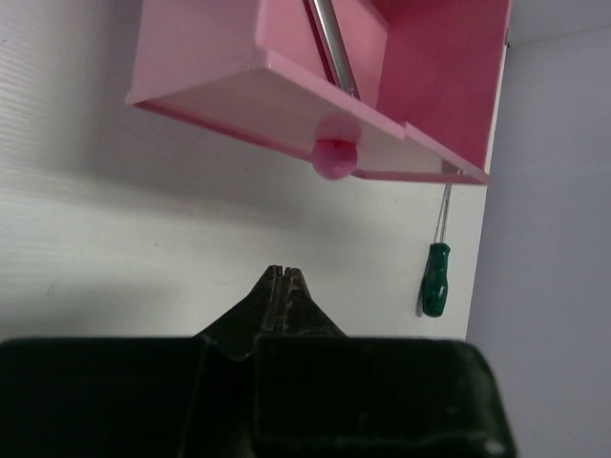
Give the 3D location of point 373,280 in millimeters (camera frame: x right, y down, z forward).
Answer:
(82, 51, 408)

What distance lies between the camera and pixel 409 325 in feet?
1.58

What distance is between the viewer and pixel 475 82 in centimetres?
19.1

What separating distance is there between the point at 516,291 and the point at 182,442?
0.75 m

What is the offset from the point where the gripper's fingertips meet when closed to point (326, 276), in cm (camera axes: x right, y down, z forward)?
(3.2, 2.4, 19.8)

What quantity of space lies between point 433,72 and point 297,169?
0.428 ft

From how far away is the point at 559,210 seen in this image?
0.64 m

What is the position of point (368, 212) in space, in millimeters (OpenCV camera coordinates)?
(73, -21, 389)

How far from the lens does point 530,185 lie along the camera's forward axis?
0.67 metres

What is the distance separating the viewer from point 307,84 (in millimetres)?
91

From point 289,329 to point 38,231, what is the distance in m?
0.16

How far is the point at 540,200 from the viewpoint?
0.66m

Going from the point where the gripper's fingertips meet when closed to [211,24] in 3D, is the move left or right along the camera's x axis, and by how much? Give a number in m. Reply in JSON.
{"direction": "left", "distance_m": 0.017}

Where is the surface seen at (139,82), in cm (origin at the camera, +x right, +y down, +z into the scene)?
(-5.3, -5.0, 12.3)

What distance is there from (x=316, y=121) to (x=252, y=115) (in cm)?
2.2

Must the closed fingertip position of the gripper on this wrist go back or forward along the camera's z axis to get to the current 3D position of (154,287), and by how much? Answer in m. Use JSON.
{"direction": "forward", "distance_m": 0.075}

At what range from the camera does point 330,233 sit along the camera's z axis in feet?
1.13

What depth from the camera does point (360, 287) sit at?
15.33 inches

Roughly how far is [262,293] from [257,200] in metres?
0.17

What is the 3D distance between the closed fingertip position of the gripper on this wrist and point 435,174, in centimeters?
9.3

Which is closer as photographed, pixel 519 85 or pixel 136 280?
pixel 136 280

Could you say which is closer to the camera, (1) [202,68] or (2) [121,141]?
(1) [202,68]

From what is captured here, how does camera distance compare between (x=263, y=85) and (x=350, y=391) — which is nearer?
(x=350, y=391)

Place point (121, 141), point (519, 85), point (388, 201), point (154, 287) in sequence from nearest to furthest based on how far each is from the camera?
point (121, 141) → point (154, 287) → point (388, 201) → point (519, 85)

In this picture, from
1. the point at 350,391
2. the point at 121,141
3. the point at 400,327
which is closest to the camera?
the point at 350,391

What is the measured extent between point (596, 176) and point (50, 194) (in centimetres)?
75.1

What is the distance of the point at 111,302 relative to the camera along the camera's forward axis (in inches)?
8.17
